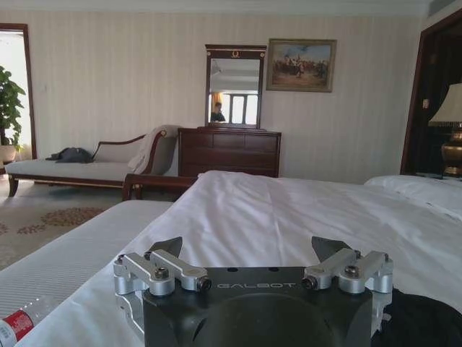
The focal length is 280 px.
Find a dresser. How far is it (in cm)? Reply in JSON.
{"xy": [249, 151], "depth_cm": 321.5}
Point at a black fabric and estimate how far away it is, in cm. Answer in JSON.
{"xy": [71, 155], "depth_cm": 352.0}
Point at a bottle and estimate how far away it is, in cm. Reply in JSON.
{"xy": [18, 323], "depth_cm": 56.4}
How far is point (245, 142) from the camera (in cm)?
320.5
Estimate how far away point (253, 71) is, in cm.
350.3
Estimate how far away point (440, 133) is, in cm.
324.6
